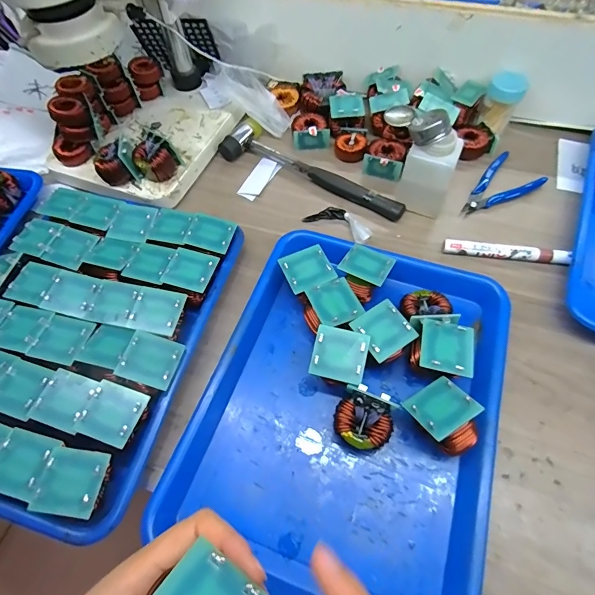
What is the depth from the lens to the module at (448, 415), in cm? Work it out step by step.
Edges: (422, 388), (475, 443)
Real span across the line of sight ≈ 6.4 cm
Apparent span = √((475 - 422)² + (443 - 388)²) = 76 px
Focal length ≈ 380 px
Distance = focal length · real span / apparent span = 380 · 6.4 / 76 = 32.0 cm
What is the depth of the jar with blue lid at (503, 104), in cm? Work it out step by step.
Edges: (519, 72), (486, 127)
Real span across the line of sight ≈ 8.7 cm
Apparent span = √((519 - 486)² + (127 - 72)²) = 64 px
Distance = focal length · real span / apparent span = 380 · 8.7 / 64 = 51.7 cm
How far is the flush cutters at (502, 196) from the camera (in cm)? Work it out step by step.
Edges: (508, 151), (466, 215)
Real span across the line of sight ≈ 9.7 cm
Apparent span = √((508 - 466)² + (215 - 151)²) = 77 px
Distance = focal length · real span / apparent span = 380 · 9.7 / 77 = 47.9 cm
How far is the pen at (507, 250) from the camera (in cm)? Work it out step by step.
Edges: (442, 246), (572, 258)
Real span across the line of sight ≈ 14.7 cm
Apparent span = √((572 - 442)² + (258 - 246)²) = 131 px
Distance = focal length · real span / apparent span = 380 · 14.7 / 131 = 42.6 cm
